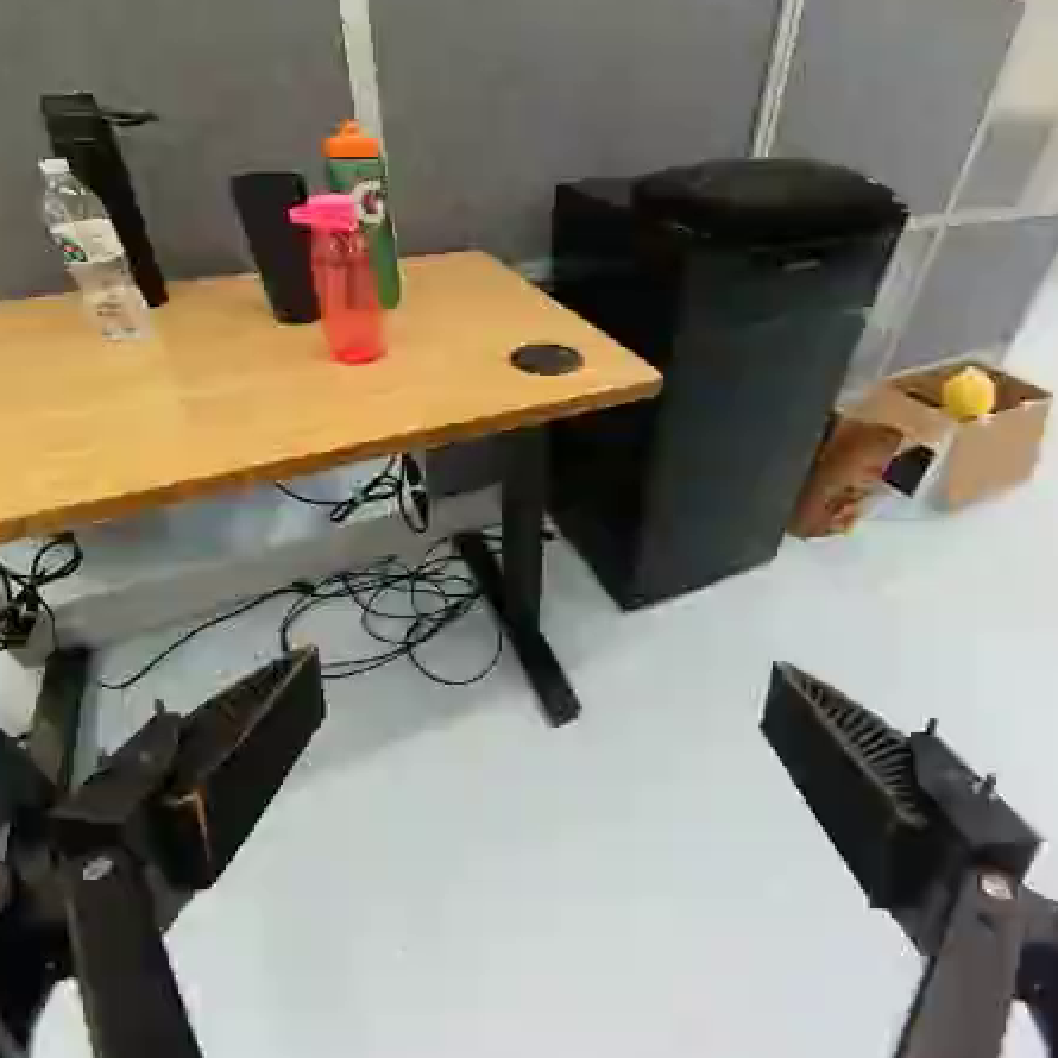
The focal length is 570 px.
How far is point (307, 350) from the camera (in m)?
0.742
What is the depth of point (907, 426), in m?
1.599
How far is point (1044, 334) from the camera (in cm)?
290.9
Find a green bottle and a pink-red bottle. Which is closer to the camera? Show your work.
Green bottle: at (355, 155), depth: about 72.5 cm
Pink-red bottle: at (338, 250), depth: about 62.9 cm
Depths: 62.9 < 72.5
Closer to the camera: pink-red bottle
